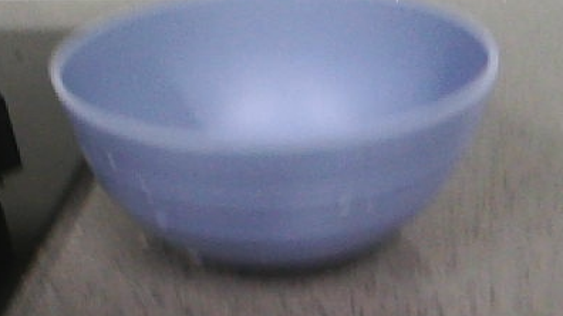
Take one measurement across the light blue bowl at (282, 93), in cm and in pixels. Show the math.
Physical size: about 11.8 cm
Edges: (76, 129), (472, 129)
Apparent size = 472 - 76 = 396 px
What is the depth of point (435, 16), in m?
0.272
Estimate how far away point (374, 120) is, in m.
0.300
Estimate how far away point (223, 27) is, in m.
0.305
